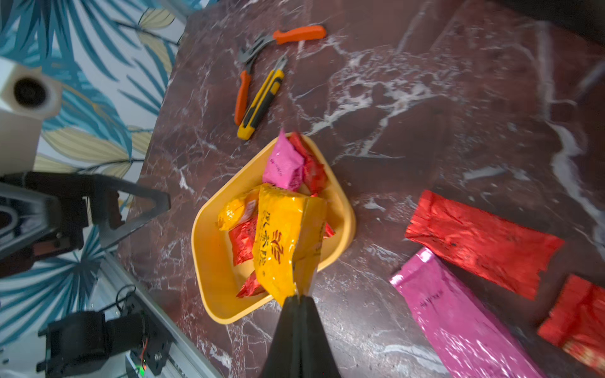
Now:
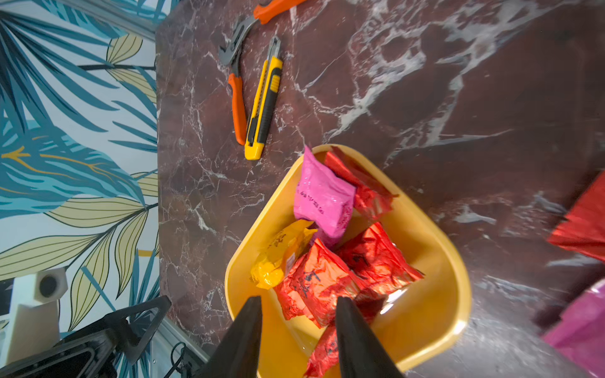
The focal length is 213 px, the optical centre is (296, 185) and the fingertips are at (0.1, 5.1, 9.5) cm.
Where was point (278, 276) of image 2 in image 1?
[239, 212]
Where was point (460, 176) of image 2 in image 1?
[373, 179]
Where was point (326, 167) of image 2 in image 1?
[291, 144]
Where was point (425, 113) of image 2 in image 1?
[363, 135]
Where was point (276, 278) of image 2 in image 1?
[238, 214]
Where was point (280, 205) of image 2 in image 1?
[254, 171]
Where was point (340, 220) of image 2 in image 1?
[291, 183]
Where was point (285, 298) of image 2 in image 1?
[238, 244]
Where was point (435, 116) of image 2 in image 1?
[368, 138]
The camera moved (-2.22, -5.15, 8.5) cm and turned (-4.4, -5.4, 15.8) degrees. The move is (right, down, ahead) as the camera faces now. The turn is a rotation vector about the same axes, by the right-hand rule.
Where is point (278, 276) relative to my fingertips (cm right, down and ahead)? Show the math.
Same point in image 1: (239, 212)
Lens distortion: small
With the camera's turn undone = (239, 212) rotated by (4.4, 5.4, -15.8) degrees = (267, 207)
Parallax in y = 207 − 276 = -69 px
Pixels from centre = 207 − 185 = 22 px
Depth = (focal length × move down − pixels from centre × move ahead) / parallax = (213 × (-5.15) − 22 × 8.5) / (-69) = (-1096.95 − 187) / (-69) = -1283.95 / (-69) = 18.6 cm
Right of the camera ≈ -1.7 cm
Down from the camera ≈ 7.4 cm
From the fingertips = (right, down, depth) − fingertips = (-1.7, 7.4, 18.6) − (0.1, 5.1, 9.5) = (-1.8, 2.3, 9.1) cm
If I closed now, would that point be between the fingertips? no
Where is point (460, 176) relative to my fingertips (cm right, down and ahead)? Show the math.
Same point in image 1: (373, 179)
Lens distortion: small
With the camera's turn undone = (373, 179) rotated by (4.4, 5.4, -15.8) degrees = (390, 138)
Parallax in x = 390 − 460 = -70 px
Pixels from centre = 390 − 296 = 94 px
Depth = (focal length × move right − pixels from centre × move ahead) / parallax = (213 × (-2.22) − 94 × 8.5) / (-70) = (-472.86 − 799) / (-70) = -1271.86 / (-70) = 18.2 cm
Right of the camera = (x − centre x) × depth / focal length = (460 − 296) × 18.2 / 213 = 14.0 cm
Down from the camera = (y − centre y) × depth / focal length = (176 − 185) × 18.2 / 213 = -0.8 cm
From the fingertips = (right, down, depth) − fingertips = (14.0, -0.8, 18.2) − (0.1, 5.1, 9.5) = (13.9, -5.9, 8.7) cm
If I closed now, would that point be between the fingertips? no
